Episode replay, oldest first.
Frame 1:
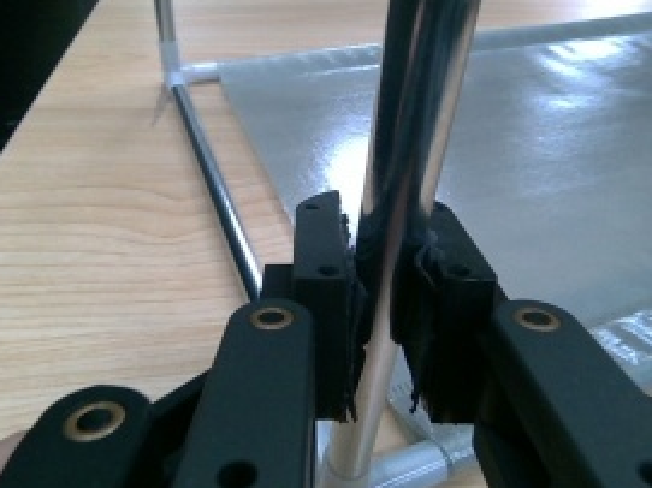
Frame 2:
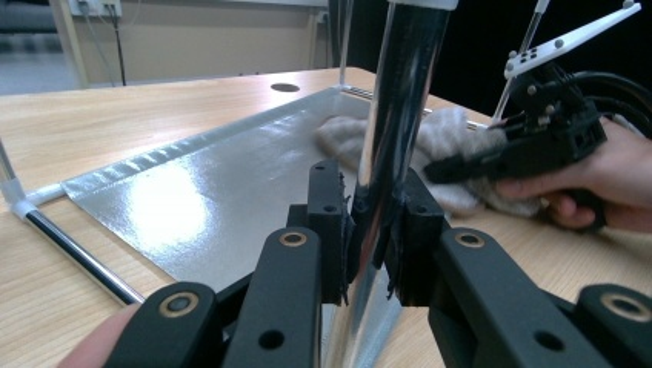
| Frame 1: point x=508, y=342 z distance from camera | 7.1 centimeters |
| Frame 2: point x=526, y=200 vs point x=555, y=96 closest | point x=555, y=96 |
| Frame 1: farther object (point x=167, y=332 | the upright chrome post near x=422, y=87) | point x=167, y=332 |
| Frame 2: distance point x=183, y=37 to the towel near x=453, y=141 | 155.8 centimeters |
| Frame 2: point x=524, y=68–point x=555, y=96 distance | 2.9 centimeters |
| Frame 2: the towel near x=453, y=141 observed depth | 30.7 centimeters |
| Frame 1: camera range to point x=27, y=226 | 21.5 centimeters |
